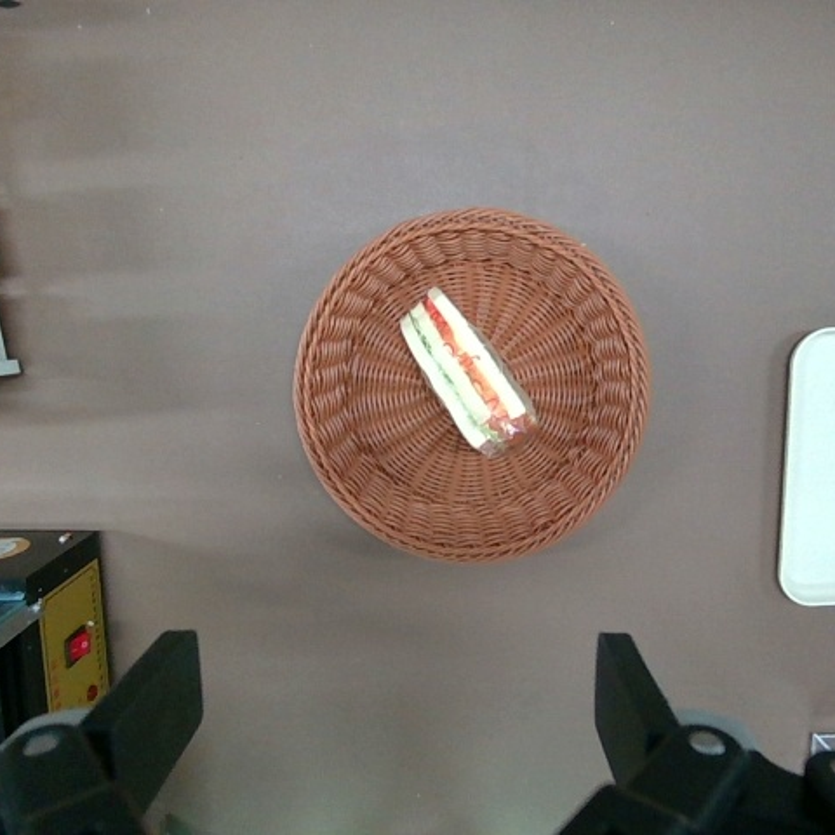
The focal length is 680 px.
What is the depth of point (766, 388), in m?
0.62
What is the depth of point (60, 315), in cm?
59.1
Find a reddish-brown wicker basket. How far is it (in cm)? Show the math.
Position in the image: (360, 454)
Opposite edges: (346, 511), (597, 260)
Apparent span = √((597 − 346)² + (511 − 260)²) = 355 px
Physical span ≈ 29.2 cm
Depth = focal length × physical span / apparent span = 680 × 29.2 / 355 = 55.9 cm
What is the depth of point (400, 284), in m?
0.58
